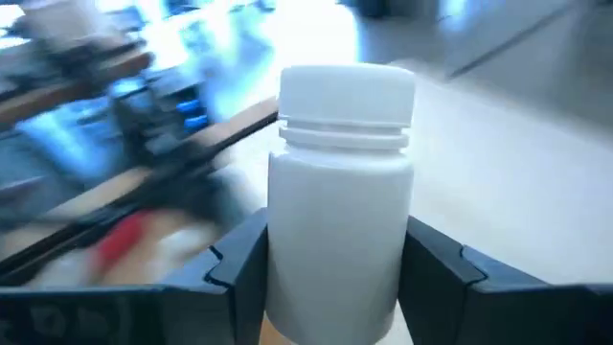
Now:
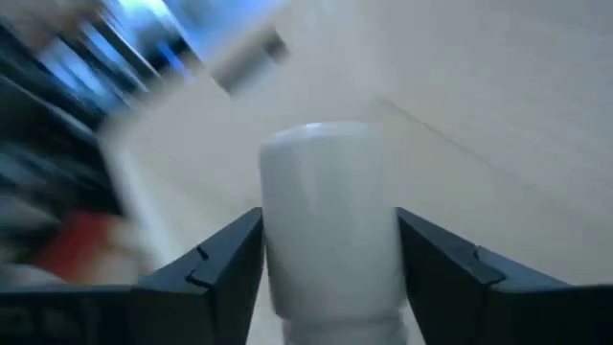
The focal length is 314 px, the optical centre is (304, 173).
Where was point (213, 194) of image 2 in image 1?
hidden
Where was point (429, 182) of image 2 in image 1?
hidden
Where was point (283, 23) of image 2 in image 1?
hidden
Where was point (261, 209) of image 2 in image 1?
on the gripper
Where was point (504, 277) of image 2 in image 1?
on the gripper
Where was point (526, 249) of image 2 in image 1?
hidden
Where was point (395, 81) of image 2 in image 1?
hidden
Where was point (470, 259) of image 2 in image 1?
on the gripper
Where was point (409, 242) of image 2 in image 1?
on the gripper
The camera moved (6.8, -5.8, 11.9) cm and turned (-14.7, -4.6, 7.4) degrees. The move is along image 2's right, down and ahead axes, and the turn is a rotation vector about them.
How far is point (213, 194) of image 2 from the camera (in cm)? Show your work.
In image 1: hidden, so can't triangulate
Depth by eye ≈ 36.4 cm
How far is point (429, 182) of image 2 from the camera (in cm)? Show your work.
In image 1: hidden, so can't triangulate
Depth by eye ≈ 35.4 cm
